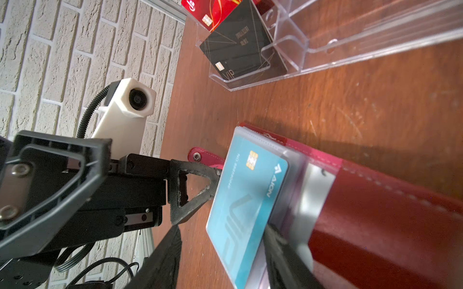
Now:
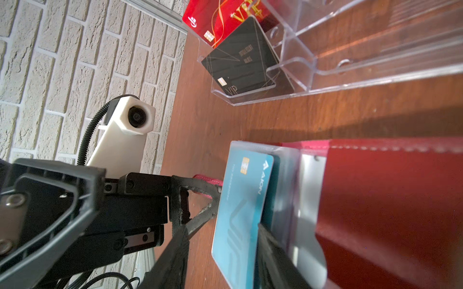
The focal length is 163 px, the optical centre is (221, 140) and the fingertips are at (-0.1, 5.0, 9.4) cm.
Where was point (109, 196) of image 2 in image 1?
[110, 176]
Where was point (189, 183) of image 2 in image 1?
[188, 167]
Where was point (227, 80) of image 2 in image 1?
[225, 65]
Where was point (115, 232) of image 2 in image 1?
[116, 209]
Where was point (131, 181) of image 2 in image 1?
[131, 162]
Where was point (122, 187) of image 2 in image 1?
[122, 167]
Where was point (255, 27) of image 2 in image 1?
[251, 7]
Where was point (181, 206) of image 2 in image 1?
[179, 188]
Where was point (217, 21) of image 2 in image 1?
[215, 4]
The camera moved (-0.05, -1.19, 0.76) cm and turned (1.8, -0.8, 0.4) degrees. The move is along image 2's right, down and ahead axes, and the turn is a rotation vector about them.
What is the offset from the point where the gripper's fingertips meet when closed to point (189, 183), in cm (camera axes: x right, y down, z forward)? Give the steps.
Same point in image 1: (188, 167)
Lens distortion: small, but non-square pixels can throw off triangulation
Depth by eye ≈ 16.9 cm
Right of the camera ≈ -3.4 cm
Down from the camera ≈ 4.2 cm
Offset = (right, down, depth) - fingertips = (-3.4, 4.2, 16.9) - (-0.1, 5.0, 9.4) = (-3.3, -0.8, 7.5) cm
Between the fingers? no
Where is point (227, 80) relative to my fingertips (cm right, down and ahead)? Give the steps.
Same point in image 1: (225, 65)
Lens distortion: small, but non-square pixels can throw off triangulation
Depth by eye ≈ 16.0 cm
Right of the camera ≈ 0.6 cm
Down from the camera ≈ -5.5 cm
Offset = (right, down, depth) - fingertips = (0.6, -5.5, 16.0) - (-0.1, 5.0, 9.4) = (0.7, -10.5, 6.6) cm
Between the fingers? no
